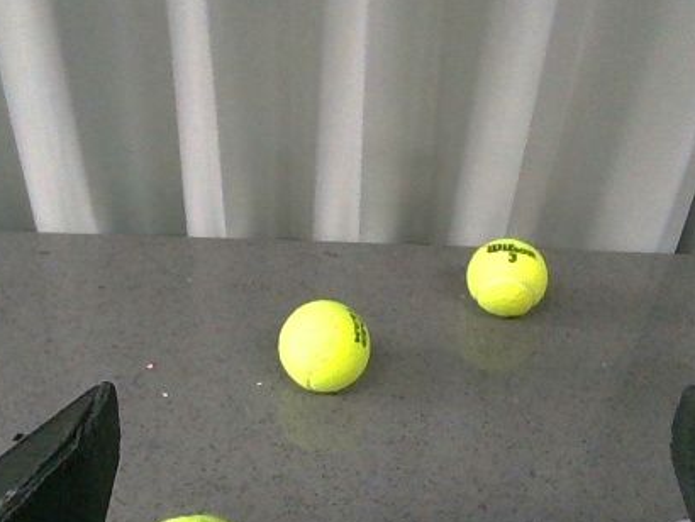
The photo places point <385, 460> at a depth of 45.3 cm.
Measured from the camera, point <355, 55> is 60.1 cm away.
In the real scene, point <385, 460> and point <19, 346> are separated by 30.2 cm, point to point.
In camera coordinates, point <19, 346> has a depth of 52.6 cm.
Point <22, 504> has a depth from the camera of 7.1 cm.
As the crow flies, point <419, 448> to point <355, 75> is 33.2 cm.
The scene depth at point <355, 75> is 61.0 cm.
